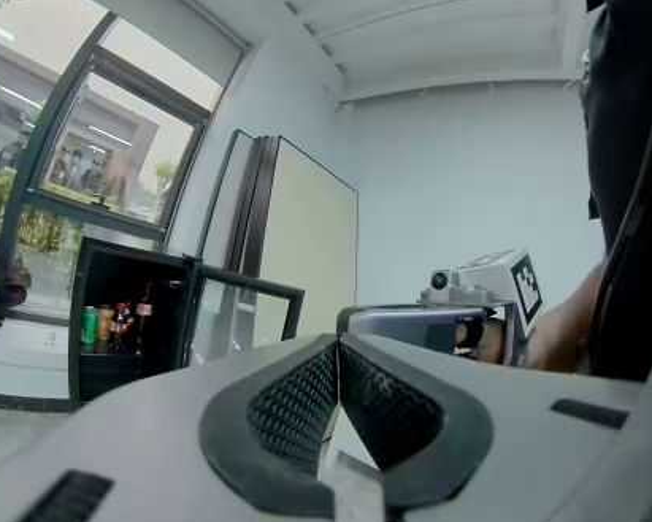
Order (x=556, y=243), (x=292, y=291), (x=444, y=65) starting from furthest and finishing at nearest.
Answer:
(x=444, y=65) > (x=556, y=243) > (x=292, y=291)

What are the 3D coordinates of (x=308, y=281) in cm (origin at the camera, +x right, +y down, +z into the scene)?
(-10.2, 12.2, 140.6)

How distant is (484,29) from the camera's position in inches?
38.48

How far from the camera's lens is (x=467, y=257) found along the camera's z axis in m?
1.422

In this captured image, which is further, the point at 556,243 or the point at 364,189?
the point at 364,189

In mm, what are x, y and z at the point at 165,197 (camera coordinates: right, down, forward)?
(-1073, -390, 1384)

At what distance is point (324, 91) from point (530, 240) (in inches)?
81.82

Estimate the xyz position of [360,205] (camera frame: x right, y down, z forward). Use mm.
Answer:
(286, -452, 1886)

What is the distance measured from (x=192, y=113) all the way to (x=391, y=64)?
1.677m

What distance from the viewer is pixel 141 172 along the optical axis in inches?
48.11

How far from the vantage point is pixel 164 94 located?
113.8 cm

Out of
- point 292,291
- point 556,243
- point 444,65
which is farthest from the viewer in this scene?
point 444,65

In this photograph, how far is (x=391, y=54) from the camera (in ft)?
4.872

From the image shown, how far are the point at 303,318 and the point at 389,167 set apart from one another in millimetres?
1324

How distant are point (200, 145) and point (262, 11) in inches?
43.24

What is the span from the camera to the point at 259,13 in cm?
111.8

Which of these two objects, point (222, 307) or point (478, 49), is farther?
point (478, 49)

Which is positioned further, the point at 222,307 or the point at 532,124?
the point at 532,124

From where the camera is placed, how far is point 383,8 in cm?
108.1

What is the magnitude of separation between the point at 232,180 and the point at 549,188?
2047 millimetres

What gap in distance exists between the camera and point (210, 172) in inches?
50.98

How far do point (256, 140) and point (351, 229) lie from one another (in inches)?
37.03

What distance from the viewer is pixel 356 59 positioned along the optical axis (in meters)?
1.633
